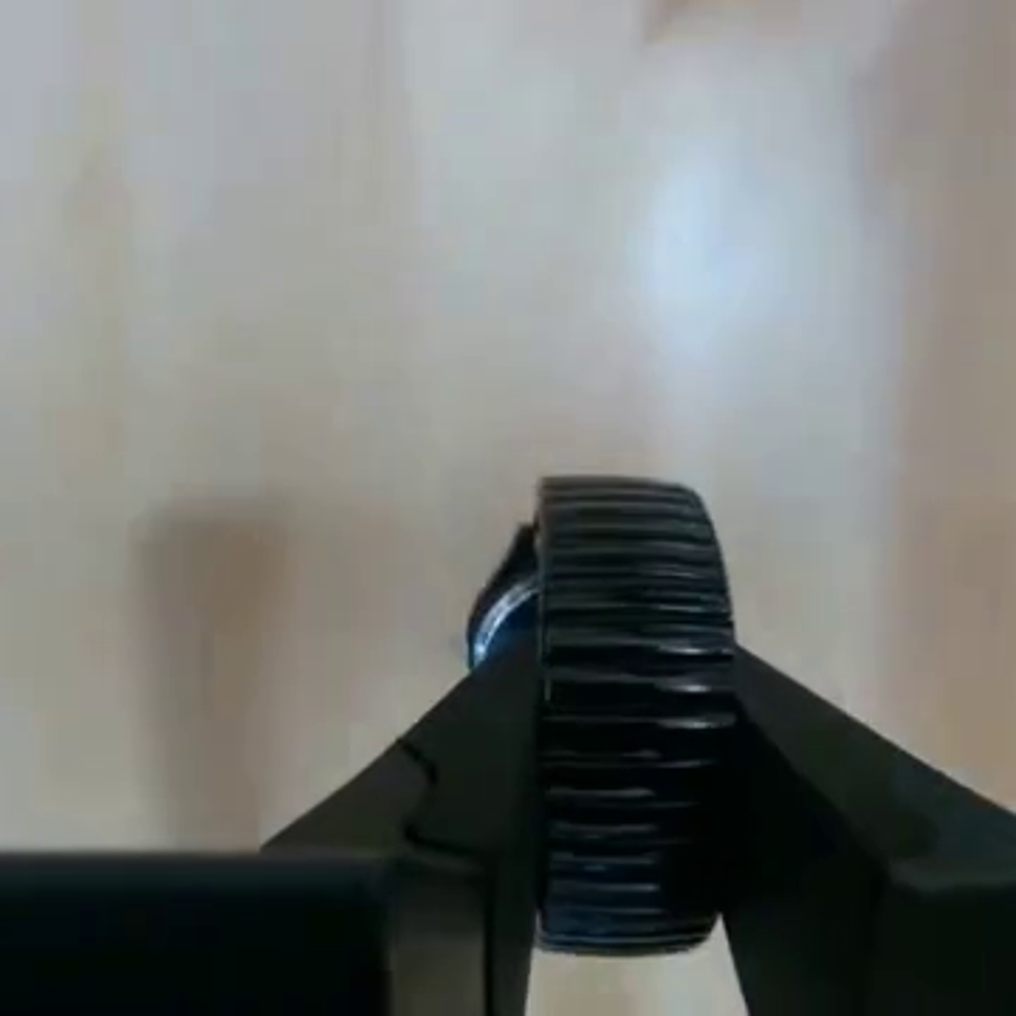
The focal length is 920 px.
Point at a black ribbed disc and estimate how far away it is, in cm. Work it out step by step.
Position in the image: (622, 605)
Edge pixels: (635, 477), (642, 951)
Size in pixels = sqrt((642 - 635)**2 + (951 - 477)**2) = 474 px
True size ~ 5.0 cm
Distance = focal length * true size / size in pixels = 920 * 5.0 / 474 = 9.7 cm
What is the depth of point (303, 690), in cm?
15.7
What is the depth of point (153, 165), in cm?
14.5
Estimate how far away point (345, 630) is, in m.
0.157
